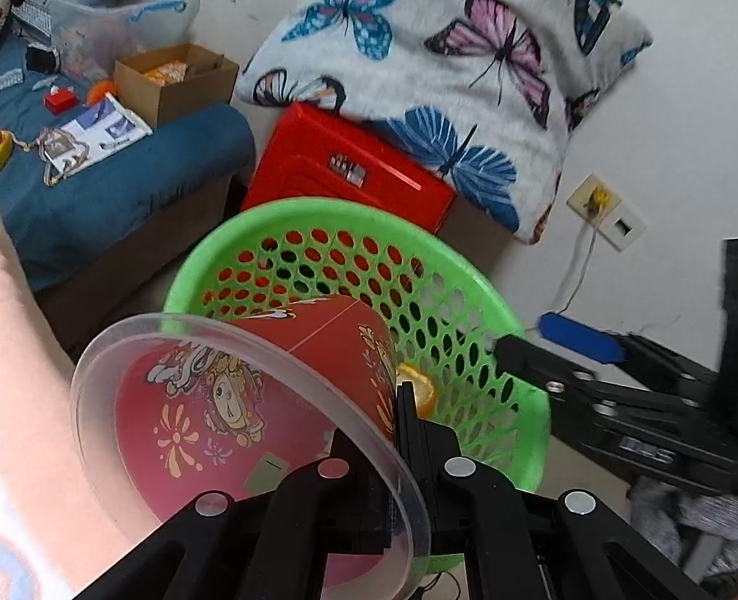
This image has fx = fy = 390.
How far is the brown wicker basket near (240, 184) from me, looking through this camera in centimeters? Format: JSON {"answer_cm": null}
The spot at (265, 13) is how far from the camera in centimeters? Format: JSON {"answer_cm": 70.9}
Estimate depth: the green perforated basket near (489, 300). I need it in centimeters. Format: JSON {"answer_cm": 31.7}
